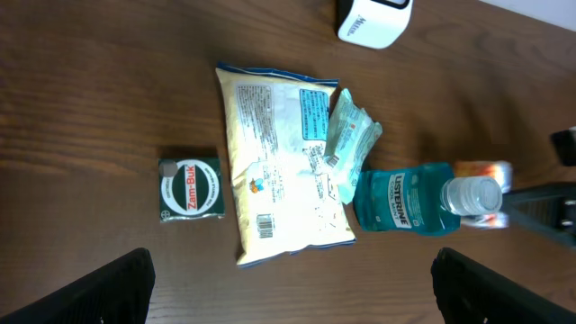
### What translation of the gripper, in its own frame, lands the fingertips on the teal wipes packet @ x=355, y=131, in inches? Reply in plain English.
Using the gripper's own axes, the move from the fingertips to the teal wipes packet @ x=355, y=131 is 3 in to the right, 2 in down and 11 in forward.

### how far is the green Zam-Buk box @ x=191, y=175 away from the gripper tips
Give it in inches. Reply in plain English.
I estimate 9 in.

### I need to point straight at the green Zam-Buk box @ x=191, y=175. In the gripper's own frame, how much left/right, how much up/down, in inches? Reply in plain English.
It's 4 in to the left and 3 in down.

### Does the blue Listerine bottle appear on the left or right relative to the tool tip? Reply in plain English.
Hmm, right.

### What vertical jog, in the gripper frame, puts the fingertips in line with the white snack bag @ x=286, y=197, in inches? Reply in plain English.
The gripper's vertical error to the white snack bag @ x=286, y=197, expressed in its own frame, is 4 in down.

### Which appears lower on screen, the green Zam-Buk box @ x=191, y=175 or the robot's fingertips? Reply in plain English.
In the photo, the robot's fingertips appear lower than the green Zam-Buk box @ x=191, y=175.

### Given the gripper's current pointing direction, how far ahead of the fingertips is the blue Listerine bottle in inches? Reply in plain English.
I'd say 7 in.

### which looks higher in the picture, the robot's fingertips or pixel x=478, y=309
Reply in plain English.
The robot's fingertips are higher in the picture.

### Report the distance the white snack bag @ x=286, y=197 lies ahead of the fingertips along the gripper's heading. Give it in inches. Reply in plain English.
Roughly 7 in.

